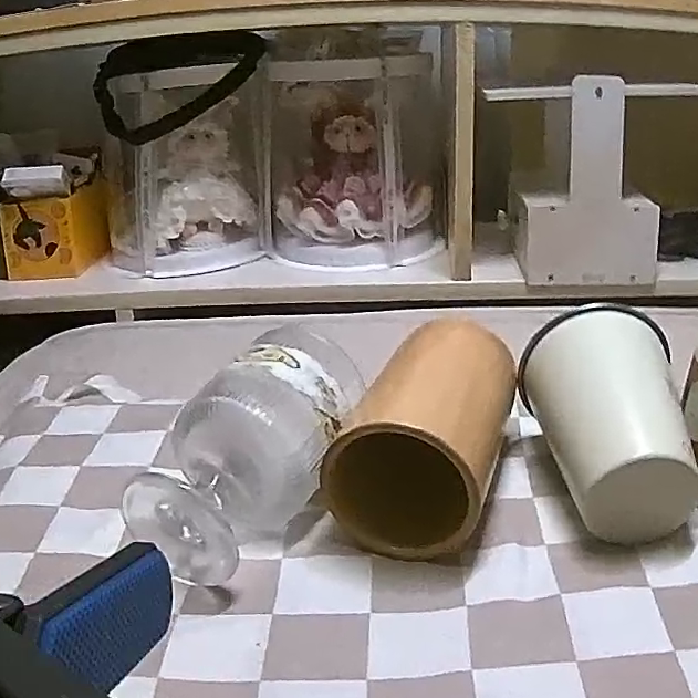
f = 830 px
Operator: If I push the white cup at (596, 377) from its right side, will it move away from the centre or toward the centre of the photo?
Robot: Toward the centre
Operator: Cutting the print down the middle and keeping only the left piece, would you still have most of the white cup?
Robot: No
